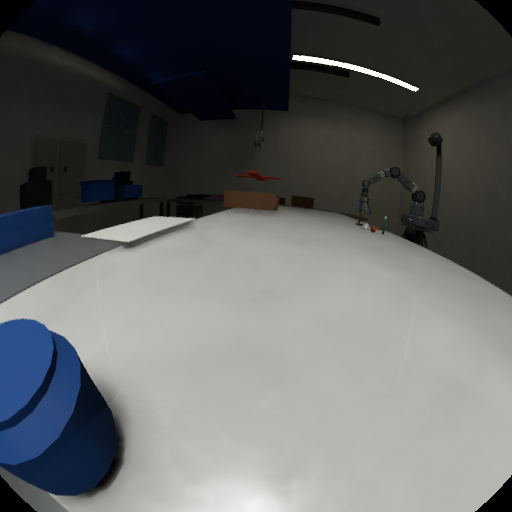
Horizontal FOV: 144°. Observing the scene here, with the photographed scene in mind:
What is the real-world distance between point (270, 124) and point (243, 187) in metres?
2.17

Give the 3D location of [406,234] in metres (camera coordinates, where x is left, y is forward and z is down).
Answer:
(-1.247, 1.357, -0.178)

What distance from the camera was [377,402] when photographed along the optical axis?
120 mm

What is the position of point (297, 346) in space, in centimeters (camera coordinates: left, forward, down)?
(-4.4, 19.8, 9.6)

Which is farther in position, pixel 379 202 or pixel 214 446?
pixel 379 202

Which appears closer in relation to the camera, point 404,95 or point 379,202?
point 404,95

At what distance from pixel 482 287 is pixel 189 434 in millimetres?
836

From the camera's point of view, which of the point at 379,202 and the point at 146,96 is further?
the point at 379,202

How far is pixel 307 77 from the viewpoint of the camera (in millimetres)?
3716

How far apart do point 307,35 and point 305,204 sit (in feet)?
11.99

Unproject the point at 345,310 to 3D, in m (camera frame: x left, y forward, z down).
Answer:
(-0.132, 0.272, 0.080)

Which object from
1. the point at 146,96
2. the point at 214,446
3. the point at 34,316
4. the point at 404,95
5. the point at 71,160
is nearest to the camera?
the point at 214,446

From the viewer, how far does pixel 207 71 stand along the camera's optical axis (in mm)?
2959

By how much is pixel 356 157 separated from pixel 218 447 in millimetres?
6752

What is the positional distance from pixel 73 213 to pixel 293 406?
2773mm

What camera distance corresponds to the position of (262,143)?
17.351ft

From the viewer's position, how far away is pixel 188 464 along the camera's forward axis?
0.238ft

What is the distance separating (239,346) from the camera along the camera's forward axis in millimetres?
193

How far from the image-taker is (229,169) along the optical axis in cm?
582.6

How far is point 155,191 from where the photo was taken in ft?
19.04

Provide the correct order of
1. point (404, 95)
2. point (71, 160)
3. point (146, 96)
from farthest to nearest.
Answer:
point (146, 96) > point (404, 95) > point (71, 160)

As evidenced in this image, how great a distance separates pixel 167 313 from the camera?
23.2 cm

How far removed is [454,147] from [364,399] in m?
5.72
